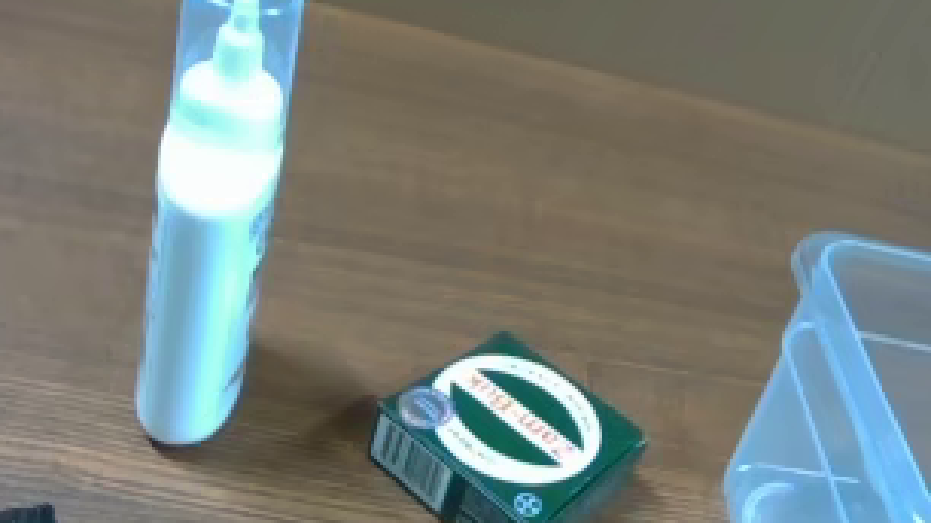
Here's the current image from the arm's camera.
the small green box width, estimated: 0.066 meters
